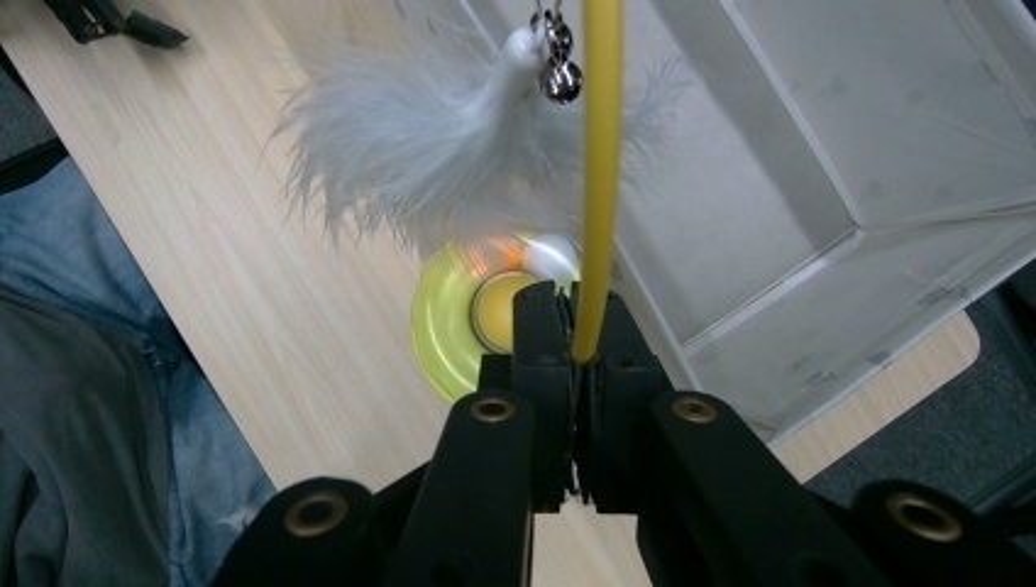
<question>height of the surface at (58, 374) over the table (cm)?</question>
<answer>3.6 cm</answer>
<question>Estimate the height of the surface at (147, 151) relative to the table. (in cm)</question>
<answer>0.0 cm</answer>
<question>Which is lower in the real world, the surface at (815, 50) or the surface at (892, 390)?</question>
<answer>the surface at (892, 390)</answer>
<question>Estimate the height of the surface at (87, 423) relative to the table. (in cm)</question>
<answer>3.2 cm</answer>
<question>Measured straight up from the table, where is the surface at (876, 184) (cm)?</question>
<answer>4.2 cm</answer>
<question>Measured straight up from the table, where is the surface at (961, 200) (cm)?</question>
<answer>10.5 cm</answer>
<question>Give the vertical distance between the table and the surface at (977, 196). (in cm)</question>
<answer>11.7 cm</answer>
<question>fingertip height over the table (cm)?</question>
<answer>34.2 cm</answer>
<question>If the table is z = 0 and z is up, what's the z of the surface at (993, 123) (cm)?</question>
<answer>14.5 cm</answer>
